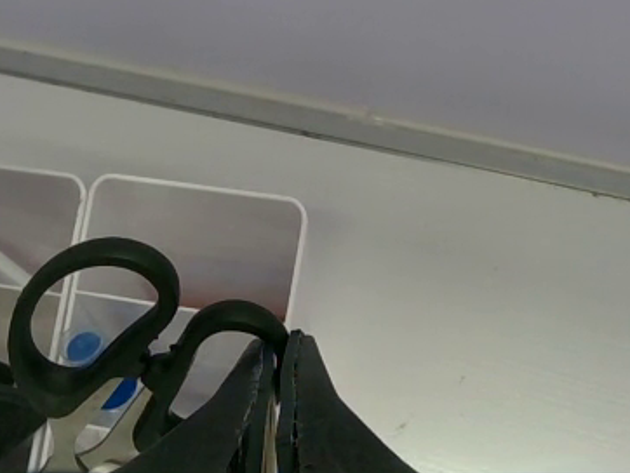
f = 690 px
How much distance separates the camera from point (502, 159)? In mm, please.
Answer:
Somewhere near 473 mm.
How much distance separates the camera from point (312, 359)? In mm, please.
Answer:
Somewhere near 129 mm.
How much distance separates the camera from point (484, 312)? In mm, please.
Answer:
Somewhere near 406 mm.
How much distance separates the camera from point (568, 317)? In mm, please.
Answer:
Somewhere near 402 mm.
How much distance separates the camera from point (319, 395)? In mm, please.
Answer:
Somewhere near 106 mm.
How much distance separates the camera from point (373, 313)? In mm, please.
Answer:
Somewhere near 407 mm.
